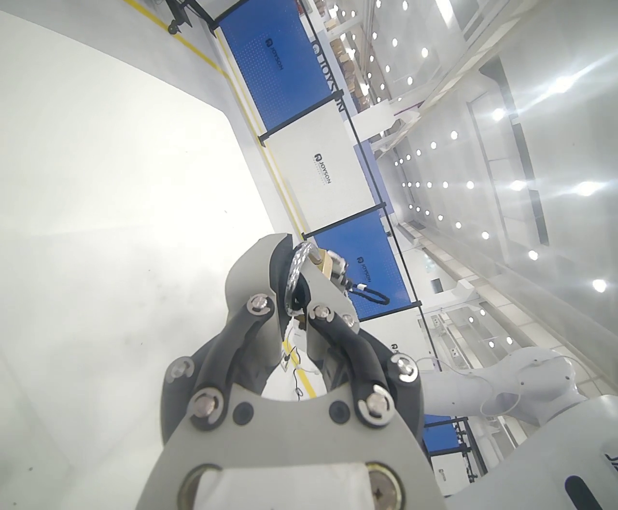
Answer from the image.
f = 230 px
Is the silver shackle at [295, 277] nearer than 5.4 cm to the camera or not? No
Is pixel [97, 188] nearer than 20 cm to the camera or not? No
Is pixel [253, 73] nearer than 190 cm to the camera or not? No
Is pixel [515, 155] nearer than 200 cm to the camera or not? No
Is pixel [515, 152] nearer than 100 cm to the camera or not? No
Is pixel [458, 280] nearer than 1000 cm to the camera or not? Yes
